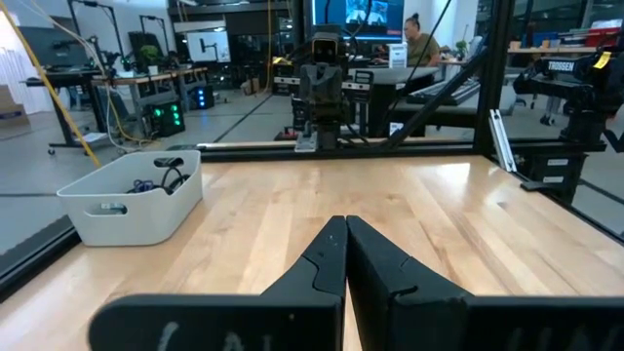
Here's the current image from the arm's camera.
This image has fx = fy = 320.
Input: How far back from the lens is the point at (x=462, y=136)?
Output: Depth: 843 mm.
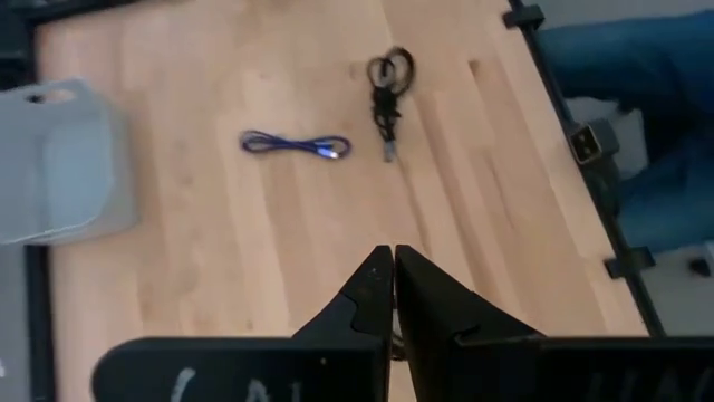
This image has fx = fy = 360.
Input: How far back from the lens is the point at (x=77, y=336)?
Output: Depth: 463 mm.
